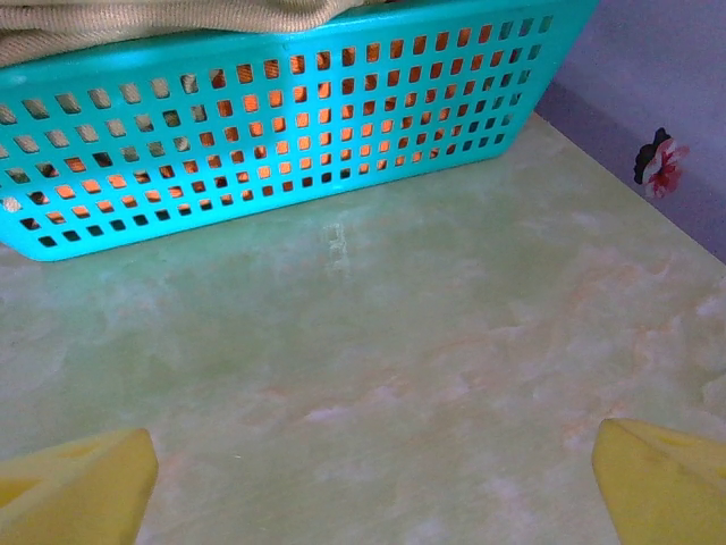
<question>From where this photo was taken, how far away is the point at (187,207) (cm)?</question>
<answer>22.3 cm</answer>
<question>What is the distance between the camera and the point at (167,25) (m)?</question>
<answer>0.137 m</answer>
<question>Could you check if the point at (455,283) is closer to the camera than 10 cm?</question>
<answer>No</answer>
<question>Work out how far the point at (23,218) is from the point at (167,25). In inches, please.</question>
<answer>4.5 in</answer>
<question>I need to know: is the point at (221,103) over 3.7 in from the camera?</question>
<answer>Yes</answer>
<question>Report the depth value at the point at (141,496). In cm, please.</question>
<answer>8.9 cm</answer>
